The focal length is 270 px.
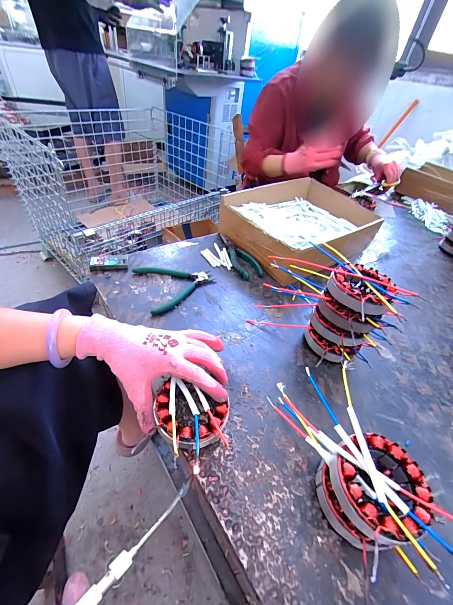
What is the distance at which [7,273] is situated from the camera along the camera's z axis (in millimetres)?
1329

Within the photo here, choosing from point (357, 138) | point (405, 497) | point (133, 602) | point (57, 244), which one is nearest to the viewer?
point (405, 497)

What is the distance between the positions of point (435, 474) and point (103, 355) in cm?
41.9

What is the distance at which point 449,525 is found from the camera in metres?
0.289

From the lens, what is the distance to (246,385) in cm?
37.8

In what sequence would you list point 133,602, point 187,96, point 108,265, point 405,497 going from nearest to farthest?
point 405,497 → point 108,265 → point 133,602 → point 187,96

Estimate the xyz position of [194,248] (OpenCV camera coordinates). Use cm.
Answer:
(-7.1, -11.9, 59.4)

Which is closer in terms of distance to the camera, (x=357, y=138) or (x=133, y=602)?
(x=133, y=602)

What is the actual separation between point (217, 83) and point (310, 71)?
2.878ft

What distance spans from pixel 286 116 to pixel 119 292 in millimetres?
777

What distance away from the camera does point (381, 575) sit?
25.3 centimetres

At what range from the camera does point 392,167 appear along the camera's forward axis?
2.900ft

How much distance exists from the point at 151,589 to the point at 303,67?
146.7cm

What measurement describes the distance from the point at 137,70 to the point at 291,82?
116.8 centimetres

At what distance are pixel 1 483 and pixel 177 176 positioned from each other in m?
1.614

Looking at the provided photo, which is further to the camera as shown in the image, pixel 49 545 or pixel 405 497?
pixel 49 545

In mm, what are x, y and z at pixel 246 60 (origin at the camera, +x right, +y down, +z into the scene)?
(112, -1368, 1530)

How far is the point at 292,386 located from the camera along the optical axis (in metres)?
0.385

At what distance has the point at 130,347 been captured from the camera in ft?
1.007

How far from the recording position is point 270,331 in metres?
0.455

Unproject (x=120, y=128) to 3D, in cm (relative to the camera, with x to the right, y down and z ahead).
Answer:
(-55.6, -91.6, 142.5)

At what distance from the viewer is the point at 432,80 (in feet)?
4.732

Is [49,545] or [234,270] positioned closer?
[49,545]
